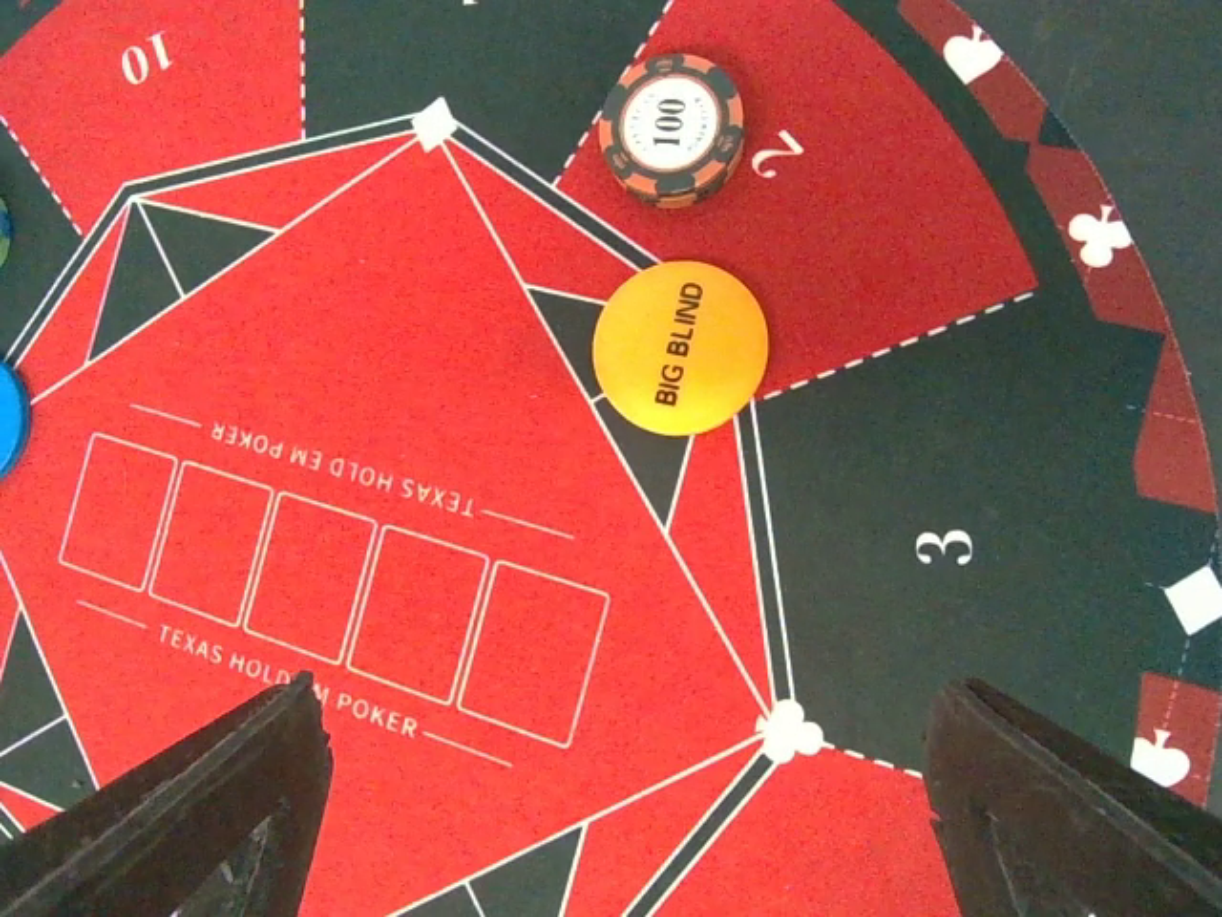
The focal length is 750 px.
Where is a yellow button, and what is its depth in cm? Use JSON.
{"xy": [680, 335], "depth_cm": 20.7}
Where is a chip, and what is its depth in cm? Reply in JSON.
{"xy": [673, 115], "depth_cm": 20.4}
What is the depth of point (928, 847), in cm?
19.1
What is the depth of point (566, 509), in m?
0.21
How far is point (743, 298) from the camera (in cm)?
20.4
